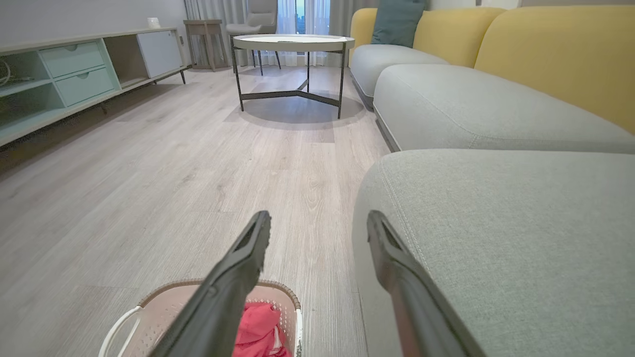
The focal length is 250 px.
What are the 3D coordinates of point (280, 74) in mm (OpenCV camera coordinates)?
(-436, -1247, 2969)

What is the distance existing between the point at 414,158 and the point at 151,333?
58.7 centimetres

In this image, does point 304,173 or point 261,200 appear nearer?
point 261,200

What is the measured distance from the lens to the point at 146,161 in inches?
46.25

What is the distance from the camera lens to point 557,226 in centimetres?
29.8

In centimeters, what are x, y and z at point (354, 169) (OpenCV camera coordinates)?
(17.1, -3.4, 110.7)

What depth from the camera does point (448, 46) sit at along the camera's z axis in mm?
1826

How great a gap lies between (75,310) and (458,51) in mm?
2256

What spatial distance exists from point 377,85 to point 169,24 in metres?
2.799

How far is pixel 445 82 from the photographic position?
3.240 feet

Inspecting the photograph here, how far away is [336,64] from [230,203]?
3.057 m

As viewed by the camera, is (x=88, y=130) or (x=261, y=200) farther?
(x=88, y=130)

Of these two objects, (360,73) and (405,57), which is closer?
(405,57)

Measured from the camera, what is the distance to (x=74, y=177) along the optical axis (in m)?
1.058

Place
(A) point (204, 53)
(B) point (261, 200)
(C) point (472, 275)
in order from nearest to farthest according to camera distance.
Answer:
(C) point (472, 275)
(B) point (261, 200)
(A) point (204, 53)

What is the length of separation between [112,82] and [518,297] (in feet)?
7.207

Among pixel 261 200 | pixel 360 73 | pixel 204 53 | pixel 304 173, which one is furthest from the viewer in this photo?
pixel 204 53

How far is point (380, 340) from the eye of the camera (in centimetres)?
35.8

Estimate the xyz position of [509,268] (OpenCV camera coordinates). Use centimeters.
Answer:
(20.5, 9.7, 25.7)

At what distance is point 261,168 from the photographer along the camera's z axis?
3.656 feet

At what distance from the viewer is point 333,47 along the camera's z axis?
4.849 feet

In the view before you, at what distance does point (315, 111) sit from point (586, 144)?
144.6cm

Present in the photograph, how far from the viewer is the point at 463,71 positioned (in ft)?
3.811
